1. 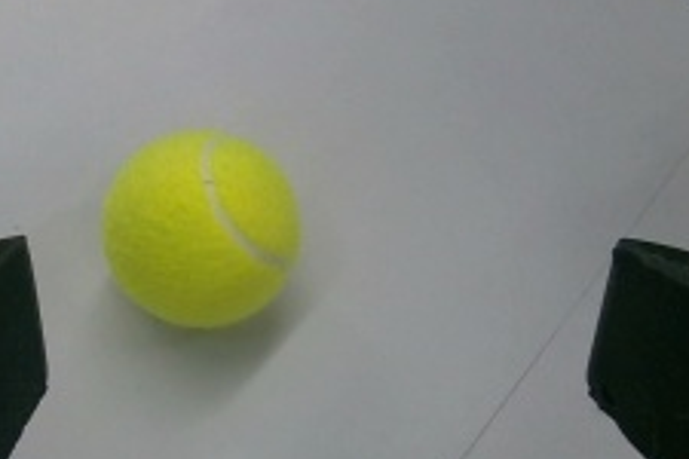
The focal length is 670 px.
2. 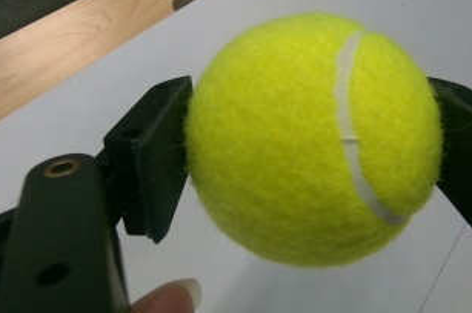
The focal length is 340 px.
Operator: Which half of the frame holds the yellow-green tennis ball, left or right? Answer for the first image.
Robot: Left
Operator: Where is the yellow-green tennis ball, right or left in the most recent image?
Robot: Right
